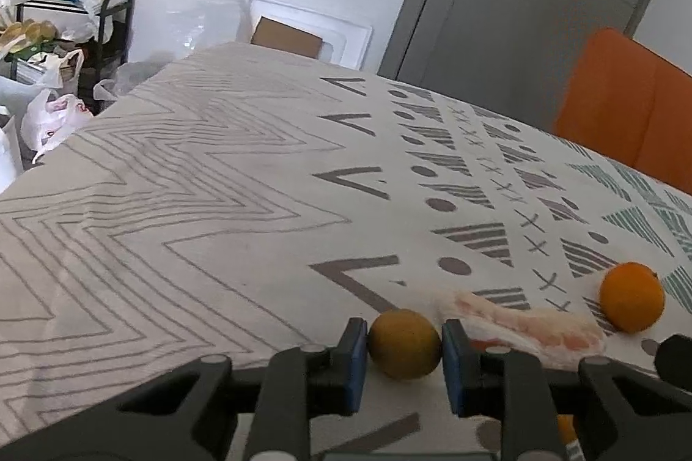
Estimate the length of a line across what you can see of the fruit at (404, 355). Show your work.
True size ≈ 2.4 cm
Edge pixels: (402, 309), (406, 381)
Apparent size = √((406 - 402)² + (381 - 309)²) = 72 px
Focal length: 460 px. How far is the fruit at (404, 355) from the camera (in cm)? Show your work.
Distance from the camera = focal length · true size / apparent size = 460 · 2.4 / 72 = 15.3 cm
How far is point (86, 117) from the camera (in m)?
1.053
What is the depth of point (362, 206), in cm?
24.8
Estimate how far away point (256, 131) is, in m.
0.280
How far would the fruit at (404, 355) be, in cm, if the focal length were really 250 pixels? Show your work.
Distance from the camera = focal length · true size / apparent size = 250 · 2.4 / 72 = 8.3 cm
